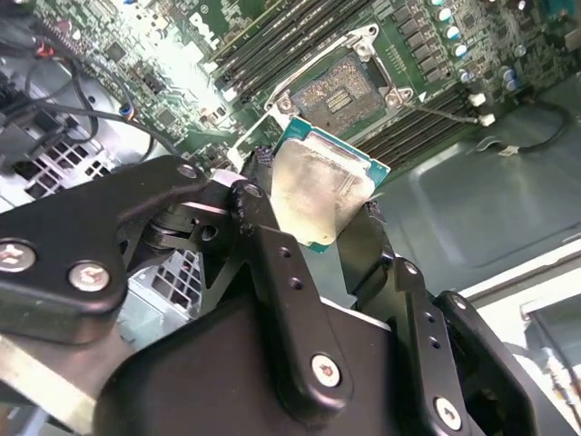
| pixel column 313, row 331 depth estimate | 68 mm |
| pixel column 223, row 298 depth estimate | 95 mm |
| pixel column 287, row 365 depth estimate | 61 mm |
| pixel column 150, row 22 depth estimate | 256 mm |
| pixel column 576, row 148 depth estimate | 230 mm |
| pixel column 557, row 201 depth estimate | 214 mm |
